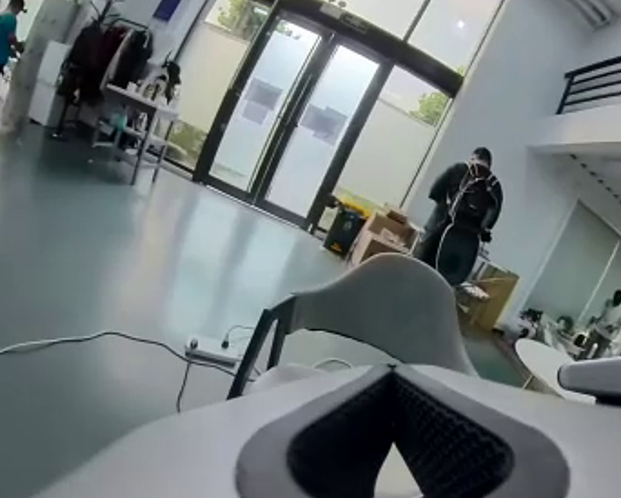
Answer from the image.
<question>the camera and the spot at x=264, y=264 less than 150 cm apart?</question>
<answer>no</answer>
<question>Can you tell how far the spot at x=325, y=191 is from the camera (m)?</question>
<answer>Around 3.324 m.</answer>
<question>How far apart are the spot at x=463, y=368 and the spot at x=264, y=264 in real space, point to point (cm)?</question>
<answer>Around 181.5 cm, point to point.</answer>
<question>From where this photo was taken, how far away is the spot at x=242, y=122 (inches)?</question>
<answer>I'd say 126.8 in.</answer>
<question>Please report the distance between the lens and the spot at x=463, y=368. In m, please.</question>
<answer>Looks like 0.538 m.</answer>
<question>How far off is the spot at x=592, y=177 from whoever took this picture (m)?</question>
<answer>That's 2.459 m.</answer>
